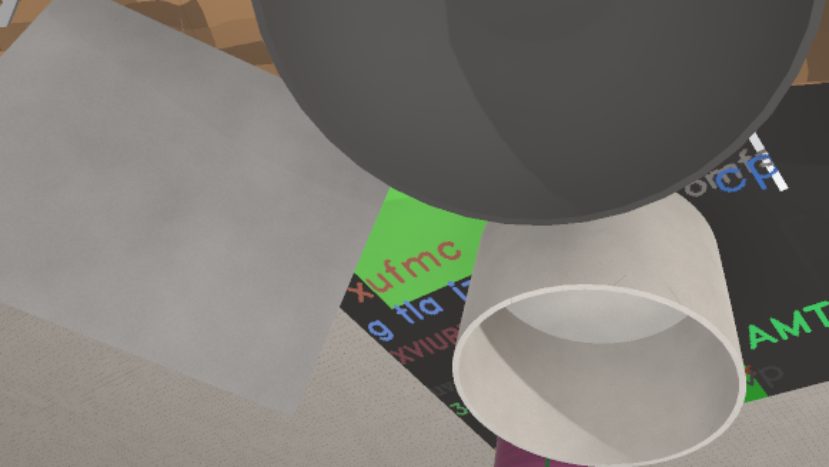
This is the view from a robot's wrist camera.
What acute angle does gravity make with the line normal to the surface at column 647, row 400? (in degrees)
89

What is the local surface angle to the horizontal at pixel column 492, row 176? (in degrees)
64

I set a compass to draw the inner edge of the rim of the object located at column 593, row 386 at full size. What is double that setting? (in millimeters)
110

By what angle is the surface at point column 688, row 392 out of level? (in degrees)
89

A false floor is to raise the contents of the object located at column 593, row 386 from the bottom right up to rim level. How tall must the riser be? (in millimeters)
68

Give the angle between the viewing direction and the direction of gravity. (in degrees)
43

